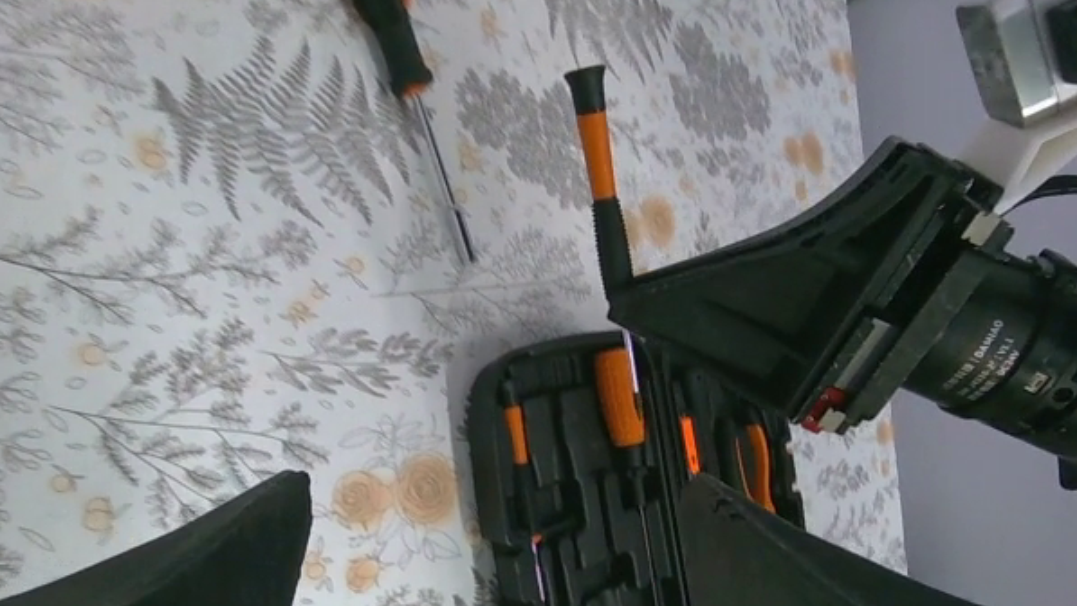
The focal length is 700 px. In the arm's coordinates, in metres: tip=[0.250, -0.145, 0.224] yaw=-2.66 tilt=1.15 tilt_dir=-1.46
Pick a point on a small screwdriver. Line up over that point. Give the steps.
Small screwdriver: pixel (374, 0)
Where the gripper would land: (199, 489)
Gap right in the picture ≈ 0.066 m
Gap up in the picture ≈ 0.259 m
Picture right, in the arm's axes = (cos(yaw), sin(yaw)) = (cos(-2.66), sin(-2.66)) = (-0.886, -0.463)
Picture up, in the arm's axes = (-sin(yaw), cos(yaw)) = (0.463, -0.886)
Move = gap right · picture right + gap up · picture up = 0.066 · (-0.886, -0.463) + 0.259 · (0.463, -0.886) = (0.061, -0.260) m
Target = tip + move = (0.250, -0.145) + (0.061, -0.260) = (0.311, -0.405) m
Distance to move = √(0.061² + (-0.260)²) = 0.267 m
Lined up before the move (within 0.02 m)? 0.267 ≥ 0.02, so no
